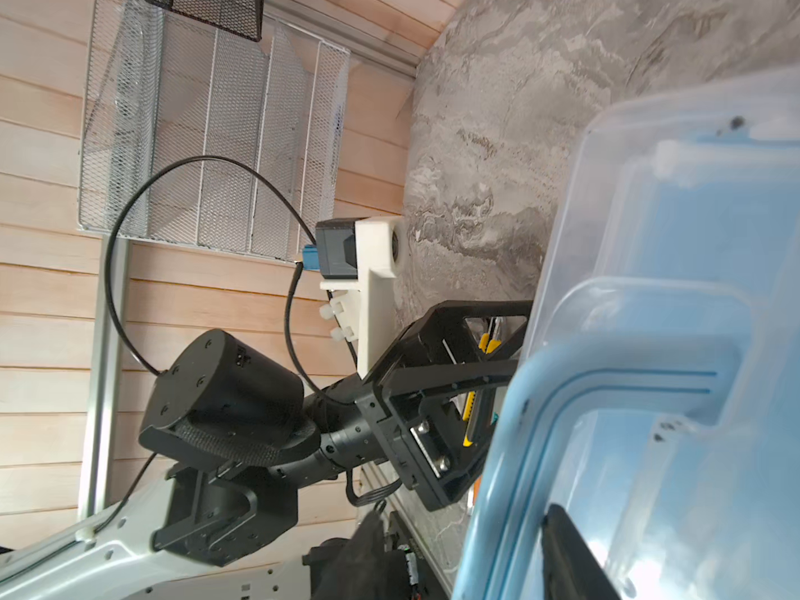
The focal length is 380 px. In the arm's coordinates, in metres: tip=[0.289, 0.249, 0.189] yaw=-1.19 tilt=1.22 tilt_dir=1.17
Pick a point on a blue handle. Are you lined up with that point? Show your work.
Blue handle: pixel (507, 480)
Spot straight below the gripper: (787, 478)
Gap right in the image ~ 0.019 m, after correcting for the viewing angle (in raw pixels, the point is left of the landing spot)
Gap up in the image ~ 0.013 m
Image right, in the arm's axes = (cos(yaw), sin(yaw)) = (cos(-1.19), sin(-1.19)) = (0.372, -0.928)
Image up, in the arm's axes = (-sin(yaw), cos(yaw)) = (0.928, 0.372)
Move = gap right * image right + gap up * image up = 0.019 * (0.372, -0.928) + 0.013 * (0.928, 0.372) = (0.019, -0.013) m
New position = tip + move = (0.289, 0.249) + (0.019, -0.013) = (0.308, 0.236) m
Length of the move = sqrt(0.019**2 + (-0.013)**2) = 0.023 m
Lined up (within 0.02 m)? 0.023 >= 0.02, so no
